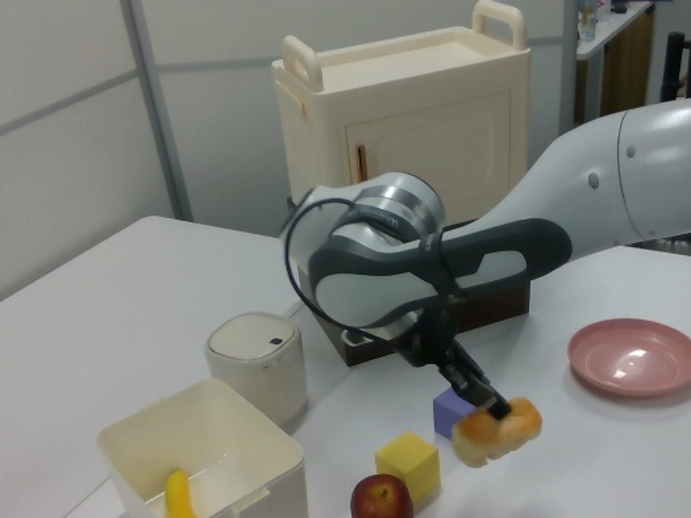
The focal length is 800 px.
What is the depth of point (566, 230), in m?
0.664
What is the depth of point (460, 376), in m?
0.909
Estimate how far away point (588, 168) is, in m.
0.652
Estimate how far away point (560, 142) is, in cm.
68.9
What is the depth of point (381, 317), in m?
0.760
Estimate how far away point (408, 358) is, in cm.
92.2
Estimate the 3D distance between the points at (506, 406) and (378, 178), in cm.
33.0
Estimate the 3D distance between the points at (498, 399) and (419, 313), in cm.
15.5
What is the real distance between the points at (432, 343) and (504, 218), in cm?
26.1
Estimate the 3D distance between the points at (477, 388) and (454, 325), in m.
0.077
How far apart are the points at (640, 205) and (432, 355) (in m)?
0.336
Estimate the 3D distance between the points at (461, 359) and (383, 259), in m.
0.252
